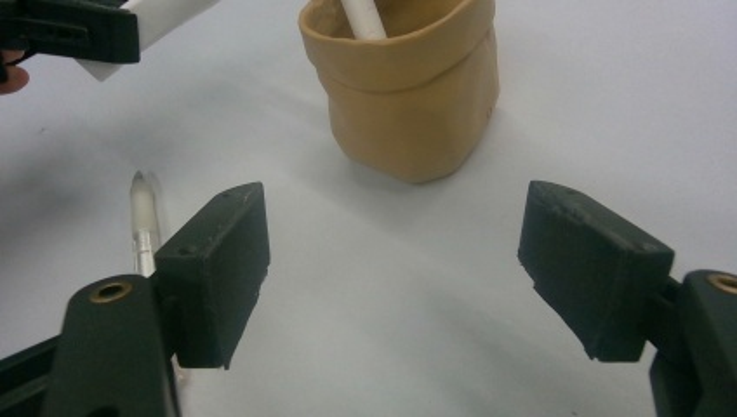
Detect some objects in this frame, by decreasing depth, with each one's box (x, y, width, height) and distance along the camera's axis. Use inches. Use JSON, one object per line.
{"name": "silver pen", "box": [130, 172, 30, 104], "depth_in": 7.8}
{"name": "tan cup", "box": [299, 0, 200, 182], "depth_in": 5.5}

